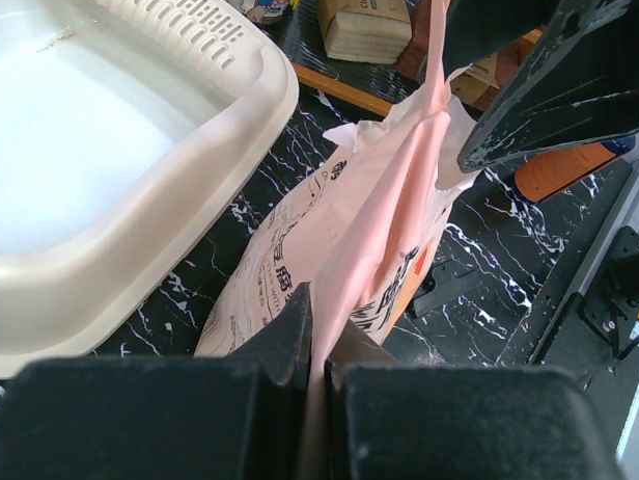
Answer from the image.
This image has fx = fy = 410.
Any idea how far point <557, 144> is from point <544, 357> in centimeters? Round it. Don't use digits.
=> Thirty-five centimetres
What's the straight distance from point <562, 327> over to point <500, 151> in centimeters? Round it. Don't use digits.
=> Thirty-eight centimetres
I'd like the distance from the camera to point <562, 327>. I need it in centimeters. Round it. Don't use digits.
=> Forty-nine centimetres
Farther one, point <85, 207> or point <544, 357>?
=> Point <544, 357>
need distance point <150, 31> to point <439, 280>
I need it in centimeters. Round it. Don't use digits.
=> Thirty-seven centimetres
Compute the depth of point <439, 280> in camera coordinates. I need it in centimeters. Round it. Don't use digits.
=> Forty-four centimetres
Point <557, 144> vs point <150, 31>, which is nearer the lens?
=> Point <557, 144>
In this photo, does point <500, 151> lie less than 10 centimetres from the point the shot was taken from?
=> No
